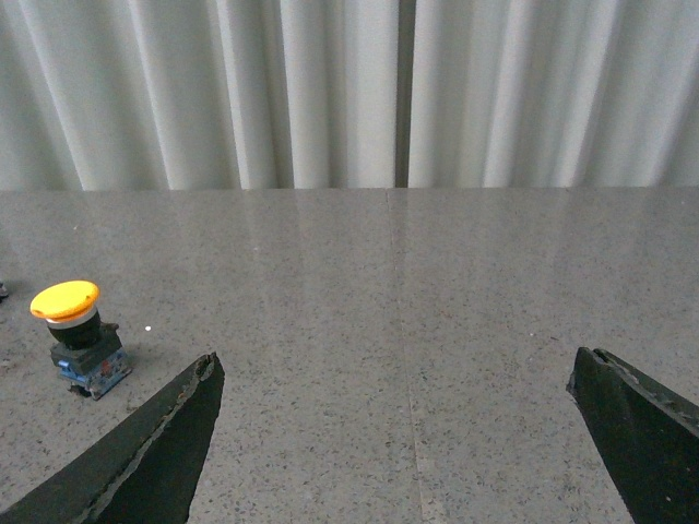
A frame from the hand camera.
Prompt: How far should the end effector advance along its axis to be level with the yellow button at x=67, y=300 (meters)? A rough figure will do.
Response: 0.15 m

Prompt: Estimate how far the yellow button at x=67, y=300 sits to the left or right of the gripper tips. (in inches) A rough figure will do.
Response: 8 in left

